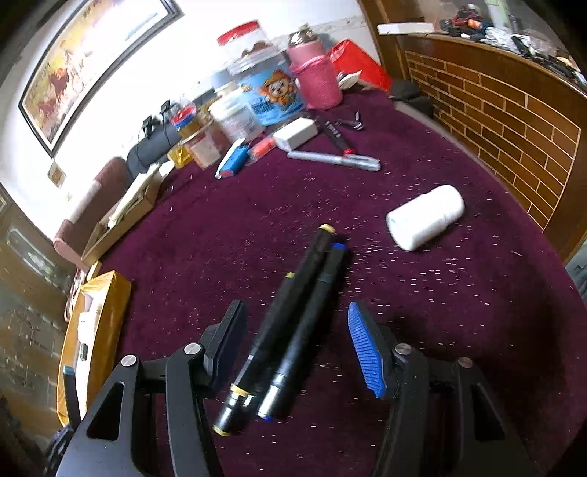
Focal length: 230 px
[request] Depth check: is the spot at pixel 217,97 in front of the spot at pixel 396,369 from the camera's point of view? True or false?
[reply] false
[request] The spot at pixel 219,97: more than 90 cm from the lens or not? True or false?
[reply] false
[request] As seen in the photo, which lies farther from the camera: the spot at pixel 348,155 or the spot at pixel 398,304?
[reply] the spot at pixel 348,155
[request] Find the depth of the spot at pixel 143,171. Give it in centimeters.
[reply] 135.9 cm
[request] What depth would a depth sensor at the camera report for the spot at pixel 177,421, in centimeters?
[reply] 4.1 cm
